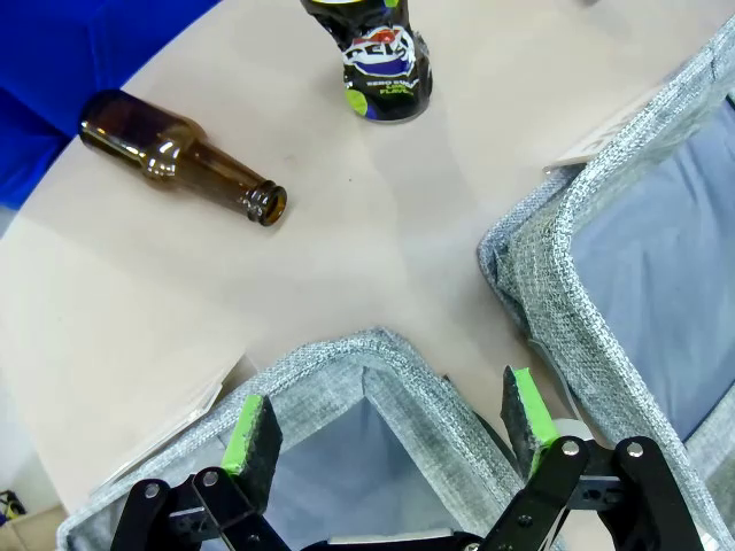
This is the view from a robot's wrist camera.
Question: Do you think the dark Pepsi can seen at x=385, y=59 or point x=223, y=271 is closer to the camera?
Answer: The dark Pepsi can seen at x=385, y=59

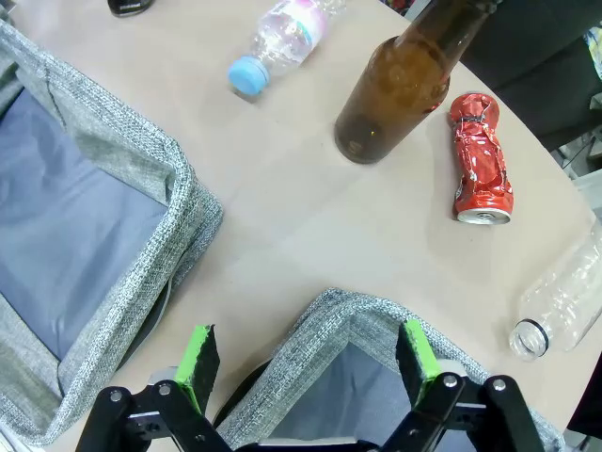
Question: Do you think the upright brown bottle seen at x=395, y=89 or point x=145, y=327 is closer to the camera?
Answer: The upright brown bottle seen at x=395, y=89

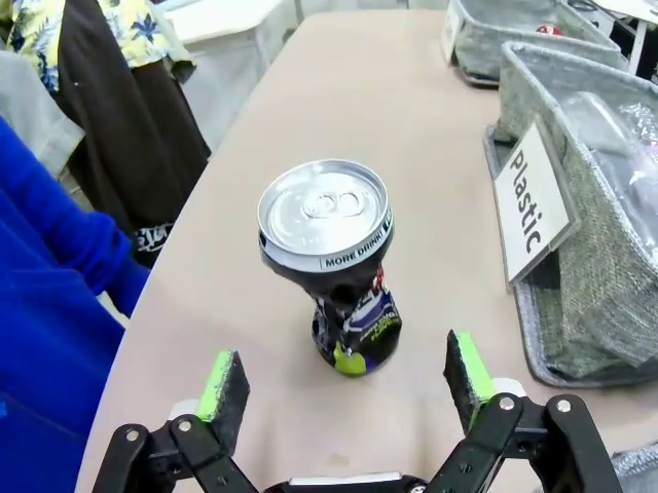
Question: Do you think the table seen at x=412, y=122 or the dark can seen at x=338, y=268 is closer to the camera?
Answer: The dark can

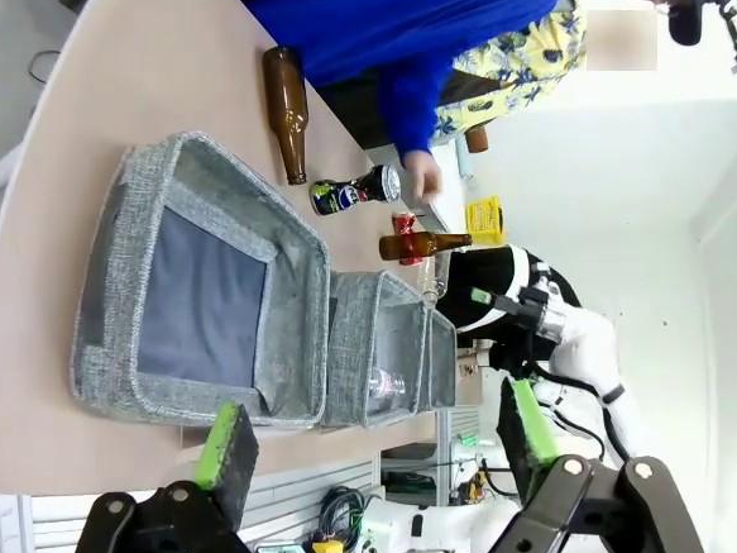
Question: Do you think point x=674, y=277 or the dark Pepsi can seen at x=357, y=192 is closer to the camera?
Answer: The dark Pepsi can seen at x=357, y=192

